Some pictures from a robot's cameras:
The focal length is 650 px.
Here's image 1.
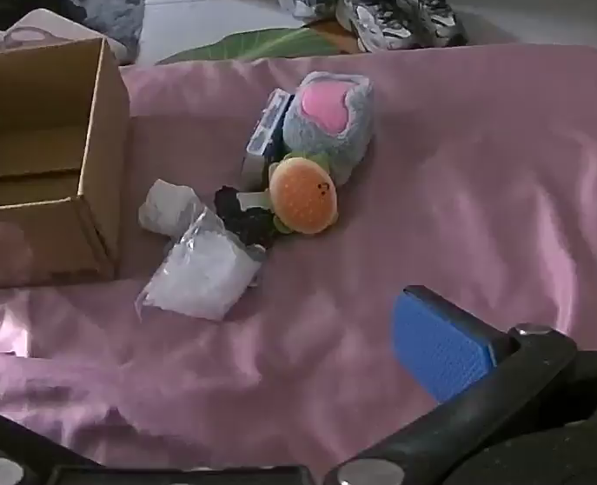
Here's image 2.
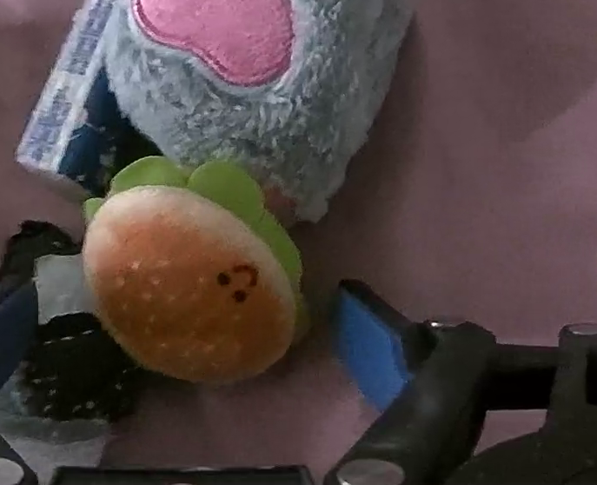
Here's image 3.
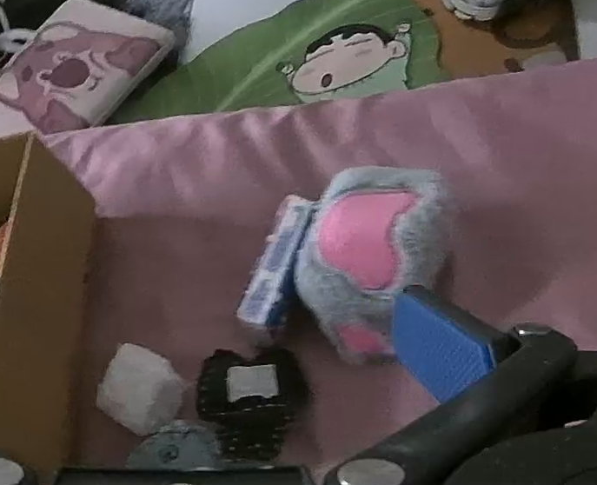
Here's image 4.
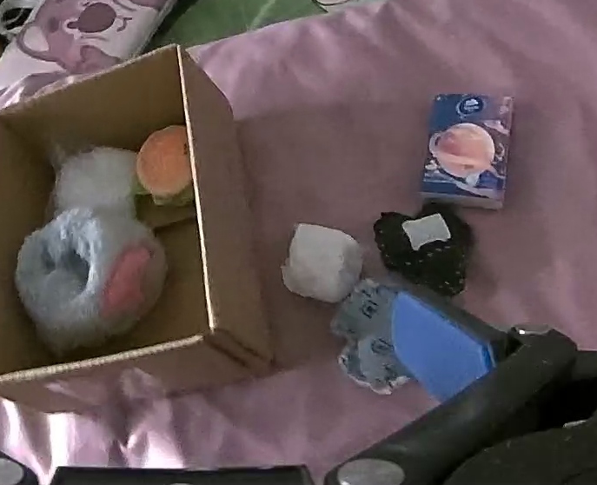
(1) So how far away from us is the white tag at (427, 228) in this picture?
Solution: 14.5 in.
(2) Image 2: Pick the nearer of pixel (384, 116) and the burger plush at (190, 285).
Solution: The burger plush at (190, 285).
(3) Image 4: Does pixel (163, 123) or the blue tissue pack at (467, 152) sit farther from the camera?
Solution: Pixel (163, 123).
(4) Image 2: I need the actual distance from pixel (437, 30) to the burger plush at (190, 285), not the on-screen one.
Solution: 4.1 in.
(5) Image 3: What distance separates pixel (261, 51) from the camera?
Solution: 43.9 in.
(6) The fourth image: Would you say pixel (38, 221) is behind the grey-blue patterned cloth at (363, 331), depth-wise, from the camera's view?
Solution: Yes.
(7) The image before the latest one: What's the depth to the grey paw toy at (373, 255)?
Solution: 11.5 in.
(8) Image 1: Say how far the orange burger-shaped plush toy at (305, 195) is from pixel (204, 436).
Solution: 7.5 in.
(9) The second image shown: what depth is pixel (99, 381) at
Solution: 6.6 in.
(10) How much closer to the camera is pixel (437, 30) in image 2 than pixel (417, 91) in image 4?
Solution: 9.5 in.
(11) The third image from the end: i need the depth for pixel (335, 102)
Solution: 5.5 in.
